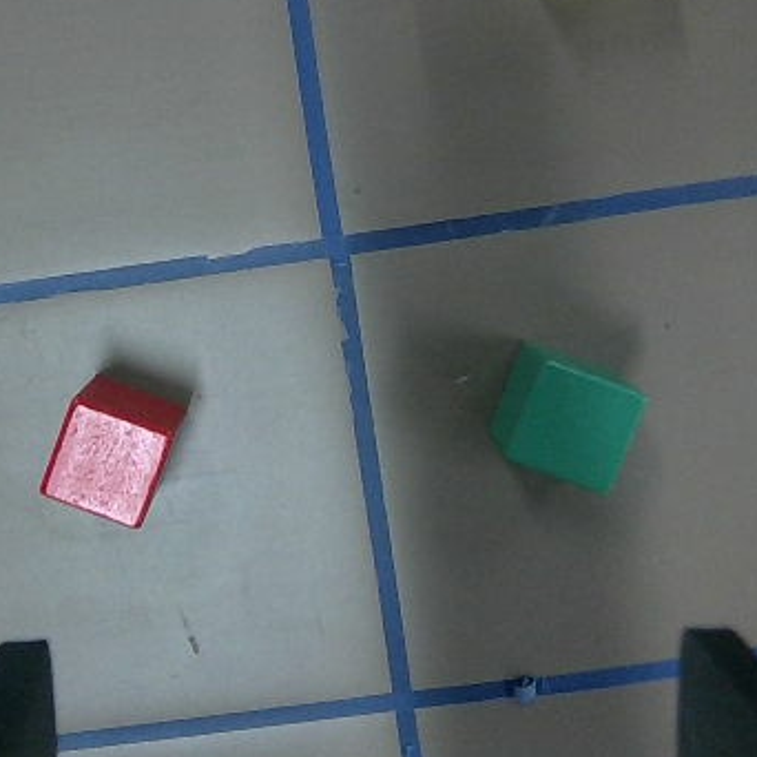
[request] Give me the width of the red block seen at (118, 430), please.
[A] 4.8 cm [B] 7.2 cm
[reply] A
[request] distance camera the red block seen at (118, 430)
[A] 24.1 cm [B] 47.0 cm [C] 12.3 cm
[reply] B
[request] Find the real distance, not the image one, between the green cube seen at (565, 419) and the red block seen at (118, 430).
[A] 20.0 cm [B] 33.3 cm
[reply] A
